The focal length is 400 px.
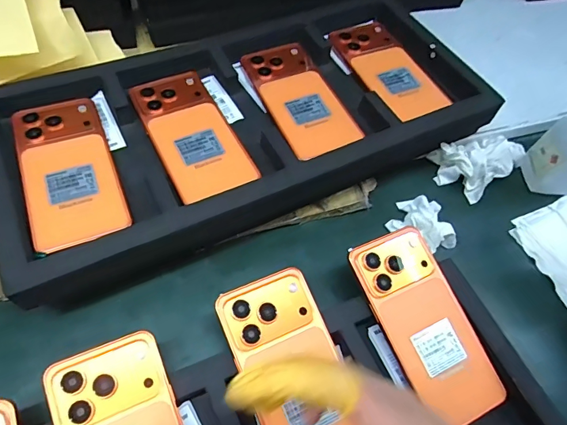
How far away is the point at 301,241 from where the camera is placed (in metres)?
0.419

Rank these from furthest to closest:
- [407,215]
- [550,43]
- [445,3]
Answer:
1. [445,3]
2. [550,43]
3. [407,215]

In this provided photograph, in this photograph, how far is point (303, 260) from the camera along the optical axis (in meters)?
0.412

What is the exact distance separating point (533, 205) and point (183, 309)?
0.406 m

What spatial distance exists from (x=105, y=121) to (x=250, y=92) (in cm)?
15.3

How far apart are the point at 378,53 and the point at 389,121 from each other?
114 millimetres

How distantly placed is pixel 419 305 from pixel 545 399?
0.391ft

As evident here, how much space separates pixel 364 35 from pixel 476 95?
151mm

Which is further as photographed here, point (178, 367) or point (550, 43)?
point (550, 43)

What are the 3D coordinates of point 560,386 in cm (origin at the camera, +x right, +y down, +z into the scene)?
(27.3, 17.2, 40.0)

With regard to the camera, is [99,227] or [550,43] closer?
[99,227]

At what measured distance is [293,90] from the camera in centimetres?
43.5

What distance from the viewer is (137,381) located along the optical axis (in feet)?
0.920

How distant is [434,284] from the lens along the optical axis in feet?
1.187

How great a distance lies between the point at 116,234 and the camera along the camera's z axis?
326 mm

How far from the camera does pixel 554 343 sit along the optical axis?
41.1 cm

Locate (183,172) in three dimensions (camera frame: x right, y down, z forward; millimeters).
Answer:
(-91, -37, 367)

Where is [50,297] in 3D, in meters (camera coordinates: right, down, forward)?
(-0.179, 0.065, 0.304)

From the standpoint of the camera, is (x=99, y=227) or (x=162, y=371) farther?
(x=99, y=227)

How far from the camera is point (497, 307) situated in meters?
0.441

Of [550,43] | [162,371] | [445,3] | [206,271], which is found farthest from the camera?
[445,3]

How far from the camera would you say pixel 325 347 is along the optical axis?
318mm

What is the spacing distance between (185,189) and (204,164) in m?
0.034
